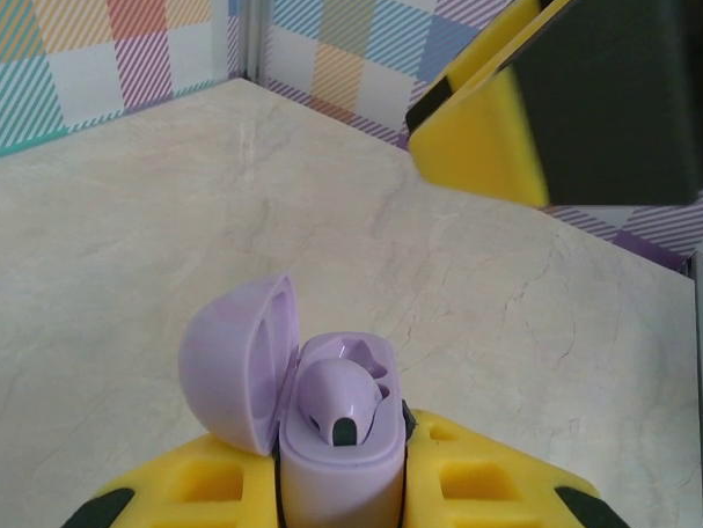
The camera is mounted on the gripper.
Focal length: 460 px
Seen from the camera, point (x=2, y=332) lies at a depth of 32.4 centimeters.
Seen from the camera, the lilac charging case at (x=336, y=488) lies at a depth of 6.3 centimeters.
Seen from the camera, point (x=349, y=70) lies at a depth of 72.7 centimeters.
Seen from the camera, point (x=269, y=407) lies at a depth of 7.3 centimeters.
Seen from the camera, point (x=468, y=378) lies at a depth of 37.7 centimeters.
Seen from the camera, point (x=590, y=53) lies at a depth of 9.5 centimeters.
